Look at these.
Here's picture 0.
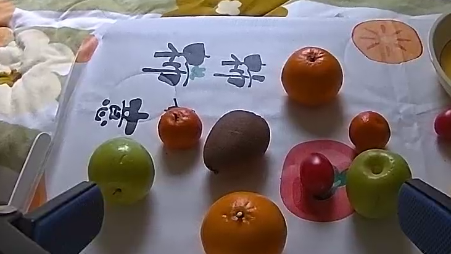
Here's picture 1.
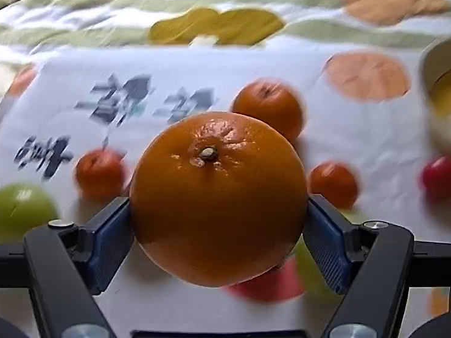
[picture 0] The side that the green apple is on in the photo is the right.
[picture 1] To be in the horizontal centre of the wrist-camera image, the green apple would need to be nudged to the right.
